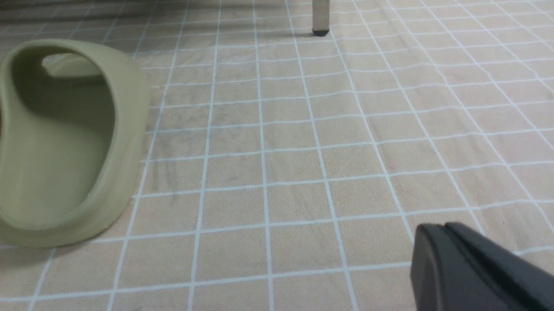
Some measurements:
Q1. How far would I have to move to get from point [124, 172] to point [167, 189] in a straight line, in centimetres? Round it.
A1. 4 cm

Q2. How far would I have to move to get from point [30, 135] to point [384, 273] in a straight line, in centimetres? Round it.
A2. 29 cm

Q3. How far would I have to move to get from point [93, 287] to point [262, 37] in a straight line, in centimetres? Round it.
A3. 35 cm

